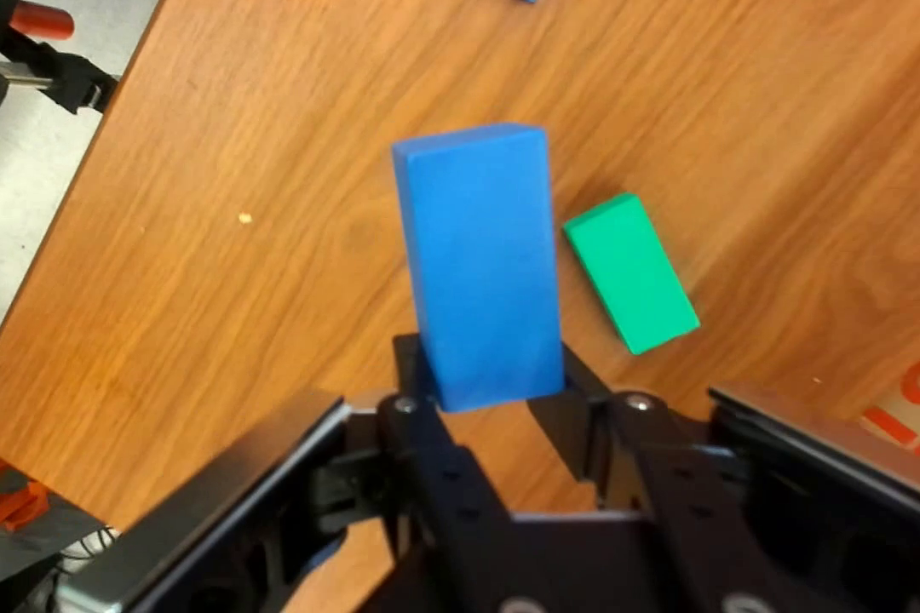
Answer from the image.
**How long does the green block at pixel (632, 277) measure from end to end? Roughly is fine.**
around 6 cm

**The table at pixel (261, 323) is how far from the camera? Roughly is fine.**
around 29 cm

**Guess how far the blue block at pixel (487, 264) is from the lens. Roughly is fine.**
around 14 cm

